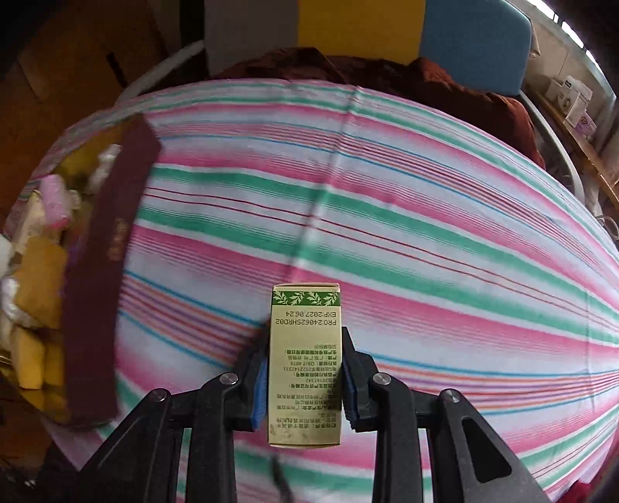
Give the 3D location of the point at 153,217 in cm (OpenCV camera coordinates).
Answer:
(-12.8, -4.5, 16.9)

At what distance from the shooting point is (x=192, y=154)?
194 mm

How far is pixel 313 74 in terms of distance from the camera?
381mm

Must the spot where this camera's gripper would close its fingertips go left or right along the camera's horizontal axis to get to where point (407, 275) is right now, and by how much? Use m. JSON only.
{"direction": "right", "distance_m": 0.067}

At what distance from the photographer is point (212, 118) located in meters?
0.217

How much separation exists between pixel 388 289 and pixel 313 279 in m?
0.048

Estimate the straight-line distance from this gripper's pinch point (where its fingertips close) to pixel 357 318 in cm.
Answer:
3.2

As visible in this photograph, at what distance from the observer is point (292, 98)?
223 mm

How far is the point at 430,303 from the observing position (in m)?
0.139

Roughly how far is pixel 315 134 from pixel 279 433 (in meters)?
0.225

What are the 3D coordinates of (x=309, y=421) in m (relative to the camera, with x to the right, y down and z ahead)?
(0.002, 0.059, 0.079)

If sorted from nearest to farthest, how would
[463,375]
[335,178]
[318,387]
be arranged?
[318,387], [463,375], [335,178]

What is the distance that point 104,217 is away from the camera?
0.403 feet

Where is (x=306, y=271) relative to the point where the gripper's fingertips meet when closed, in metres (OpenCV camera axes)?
(0.000, -0.035, 0.017)

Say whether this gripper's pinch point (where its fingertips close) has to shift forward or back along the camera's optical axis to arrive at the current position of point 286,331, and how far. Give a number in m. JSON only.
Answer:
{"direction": "back", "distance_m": 0.034}

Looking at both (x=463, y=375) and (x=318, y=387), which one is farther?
(x=463, y=375)

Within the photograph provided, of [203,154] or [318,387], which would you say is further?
[203,154]

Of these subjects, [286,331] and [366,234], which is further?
[366,234]

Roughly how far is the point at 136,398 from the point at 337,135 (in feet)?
0.884

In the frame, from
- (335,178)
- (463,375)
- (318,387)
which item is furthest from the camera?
(335,178)

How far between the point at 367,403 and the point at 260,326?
0.081 metres

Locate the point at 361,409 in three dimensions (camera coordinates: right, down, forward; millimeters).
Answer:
(19, 46, 67)

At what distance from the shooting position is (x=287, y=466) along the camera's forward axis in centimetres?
10.3

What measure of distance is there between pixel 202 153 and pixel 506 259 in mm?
294

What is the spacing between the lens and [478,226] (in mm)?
162

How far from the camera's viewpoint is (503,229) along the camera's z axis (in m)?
0.161

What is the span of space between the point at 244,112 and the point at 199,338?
0.233 metres
